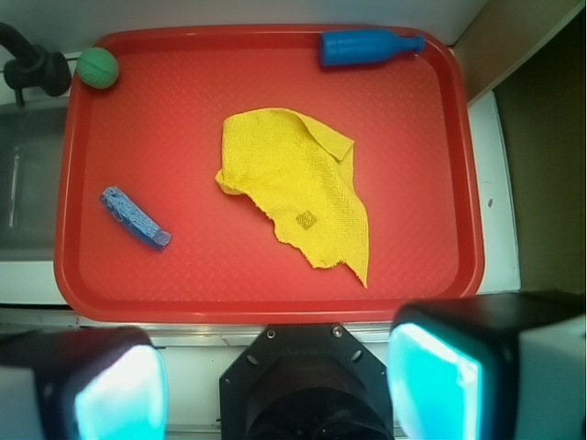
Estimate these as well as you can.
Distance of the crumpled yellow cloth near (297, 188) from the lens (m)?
0.284 m
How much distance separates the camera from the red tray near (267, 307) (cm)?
27.4 cm
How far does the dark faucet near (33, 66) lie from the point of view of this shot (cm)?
27.9 cm
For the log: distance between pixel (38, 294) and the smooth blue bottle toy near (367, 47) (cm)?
41.3 cm
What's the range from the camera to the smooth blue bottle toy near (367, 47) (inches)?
11.6 in
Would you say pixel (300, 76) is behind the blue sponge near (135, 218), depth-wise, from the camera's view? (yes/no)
yes
